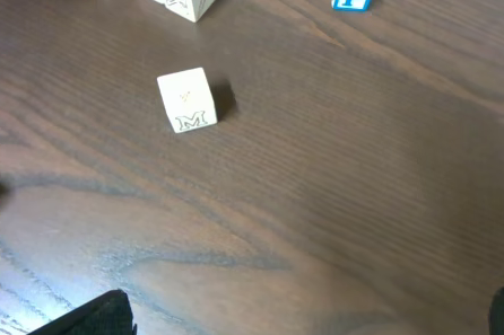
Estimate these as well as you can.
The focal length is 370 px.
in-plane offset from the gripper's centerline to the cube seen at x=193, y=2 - 8.4 cm left / 8.1 cm up
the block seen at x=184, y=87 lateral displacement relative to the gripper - 8.0 cm left
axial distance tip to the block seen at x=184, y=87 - 17.1 cm
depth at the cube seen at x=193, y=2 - 26.9 cm
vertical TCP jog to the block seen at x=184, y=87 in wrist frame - 2.9 cm up
